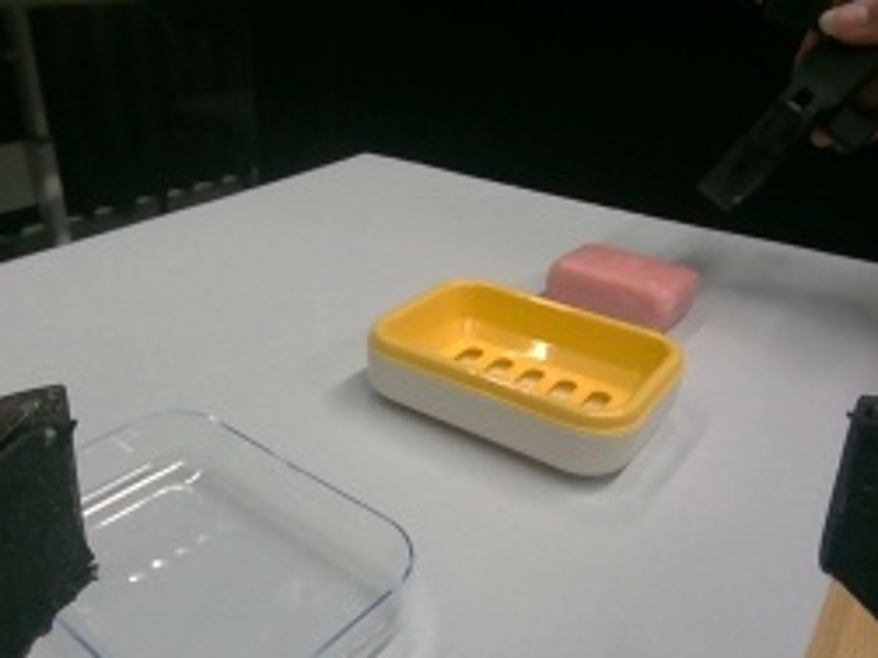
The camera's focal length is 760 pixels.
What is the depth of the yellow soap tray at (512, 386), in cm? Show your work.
True size: about 13.2 cm
Opposite edges: (377, 323), (659, 417)
Apparent size = sqrt((659 - 377)^2 + (417 - 323)^2) = 297 px
Distance = focal length * true size / apparent size = 760 * 13.2 / 297 = 33.8 cm
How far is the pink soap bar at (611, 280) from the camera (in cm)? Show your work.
True size: about 7.6 cm
Opposite edges: (555, 265), (689, 303)
Apparent size = sqrt((689 - 555)^2 + (303 - 265)^2) = 139 px
Distance = focal length * true size / apparent size = 760 * 7.6 / 139 = 41.6 cm
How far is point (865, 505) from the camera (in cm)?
8.7
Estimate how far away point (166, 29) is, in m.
2.23
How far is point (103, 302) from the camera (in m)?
0.46
